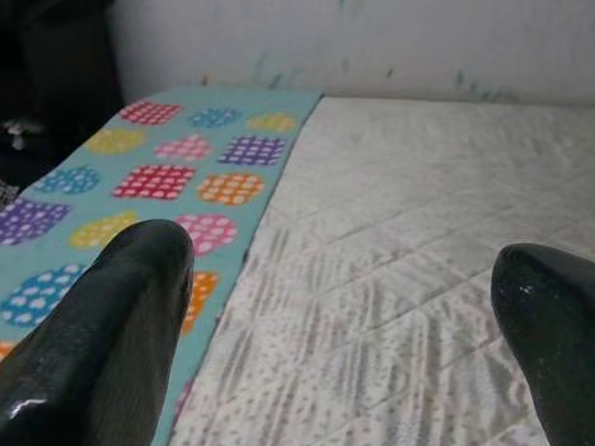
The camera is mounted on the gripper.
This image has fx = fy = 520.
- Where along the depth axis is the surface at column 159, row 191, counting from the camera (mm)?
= 973
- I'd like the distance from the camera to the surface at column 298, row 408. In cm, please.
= 55.4
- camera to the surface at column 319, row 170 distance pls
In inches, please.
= 40.8
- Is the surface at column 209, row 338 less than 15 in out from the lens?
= No.
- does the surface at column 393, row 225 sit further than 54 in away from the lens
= No.
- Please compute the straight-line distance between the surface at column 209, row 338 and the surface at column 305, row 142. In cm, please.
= 61.2
